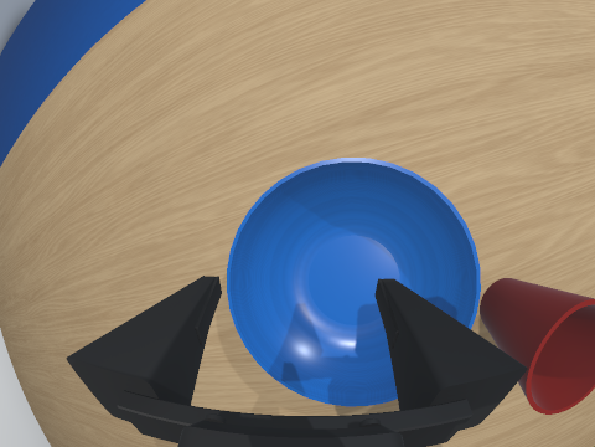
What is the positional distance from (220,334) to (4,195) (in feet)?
2.357

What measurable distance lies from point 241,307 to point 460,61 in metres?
0.285

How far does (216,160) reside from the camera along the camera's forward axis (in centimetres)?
26.2

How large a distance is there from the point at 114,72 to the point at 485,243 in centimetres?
49.0

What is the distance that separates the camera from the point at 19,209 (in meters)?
0.411

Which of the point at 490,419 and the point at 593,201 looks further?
the point at 490,419

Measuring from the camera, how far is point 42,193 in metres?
0.370

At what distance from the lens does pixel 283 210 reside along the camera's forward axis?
0.217 metres

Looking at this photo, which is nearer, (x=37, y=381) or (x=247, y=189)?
(x=247, y=189)

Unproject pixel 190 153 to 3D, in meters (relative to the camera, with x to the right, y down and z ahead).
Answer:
(-0.109, -0.071, 0.271)

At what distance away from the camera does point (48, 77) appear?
147.5cm

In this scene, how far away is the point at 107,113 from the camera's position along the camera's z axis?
0.312 metres

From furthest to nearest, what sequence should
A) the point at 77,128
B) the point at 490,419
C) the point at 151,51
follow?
the point at 77,128 > the point at 151,51 > the point at 490,419

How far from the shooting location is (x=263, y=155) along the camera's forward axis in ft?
0.817

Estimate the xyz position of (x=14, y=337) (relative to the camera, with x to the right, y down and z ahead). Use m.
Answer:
(-0.796, 0.320, 0.471)

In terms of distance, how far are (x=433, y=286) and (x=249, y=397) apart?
21.4 cm

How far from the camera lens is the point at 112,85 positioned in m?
0.311
